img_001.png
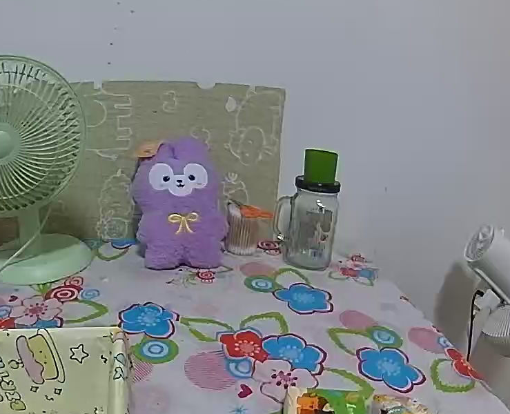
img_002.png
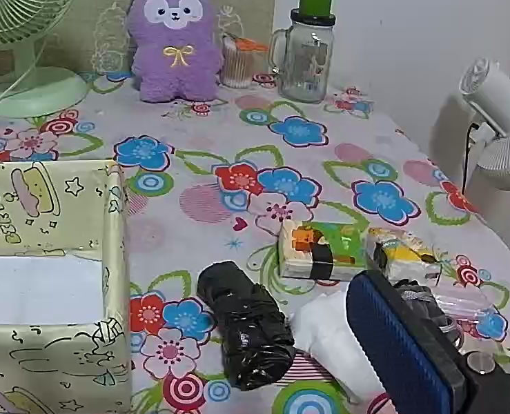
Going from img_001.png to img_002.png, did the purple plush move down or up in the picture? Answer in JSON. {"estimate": "up"}
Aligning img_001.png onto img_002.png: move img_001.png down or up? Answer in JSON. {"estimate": "up"}
